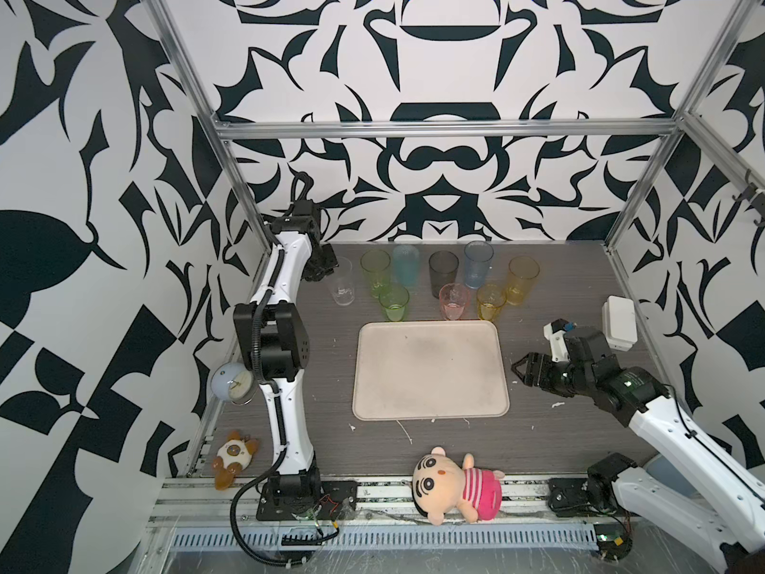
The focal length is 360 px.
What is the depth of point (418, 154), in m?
1.04
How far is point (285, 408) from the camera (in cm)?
61.4
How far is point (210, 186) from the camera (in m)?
0.98
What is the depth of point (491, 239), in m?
1.29
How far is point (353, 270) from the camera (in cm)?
99.2
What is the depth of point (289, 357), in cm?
59.3
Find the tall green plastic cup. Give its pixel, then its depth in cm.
(376, 264), 100.1 cm
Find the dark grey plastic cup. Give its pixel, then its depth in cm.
(443, 265), 101.5 cm
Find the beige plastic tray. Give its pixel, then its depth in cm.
(429, 369), 94.1 cm
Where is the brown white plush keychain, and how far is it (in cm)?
(235, 454), 78.2 cm
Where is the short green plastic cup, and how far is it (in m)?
(394, 300), 1.066 m
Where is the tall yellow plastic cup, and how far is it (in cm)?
(522, 270), 99.1 cm
